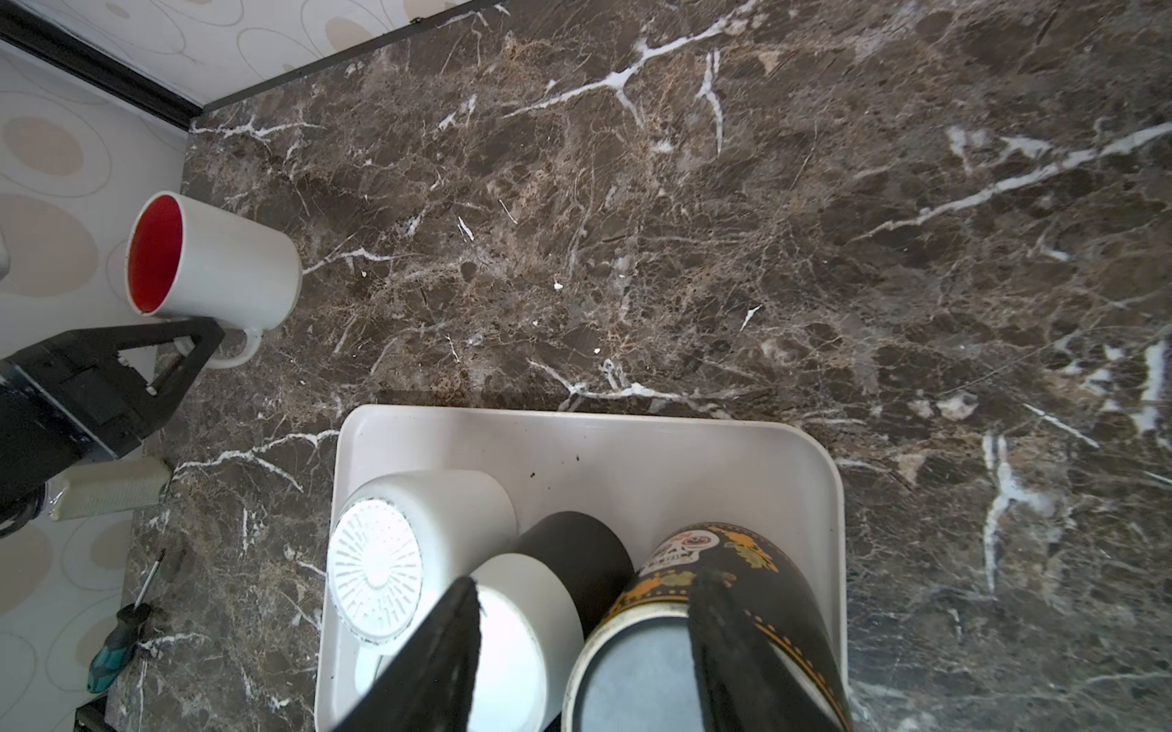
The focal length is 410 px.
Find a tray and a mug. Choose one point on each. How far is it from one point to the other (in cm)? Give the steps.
Tray: at (657, 474), depth ≈ 26.2 cm
Mug: at (213, 265), depth ≈ 28.9 cm
Difference across the image ≈ 33.5 cm
Depth difference = 28.9 − 26.2 = 2.7 cm
Total distance = √(difference across the image² + depth difference²) = √(33.5² + 2.7²) = 33.6 cm
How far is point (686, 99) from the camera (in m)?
0.284
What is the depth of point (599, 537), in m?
0.257
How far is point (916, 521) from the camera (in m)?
0.212
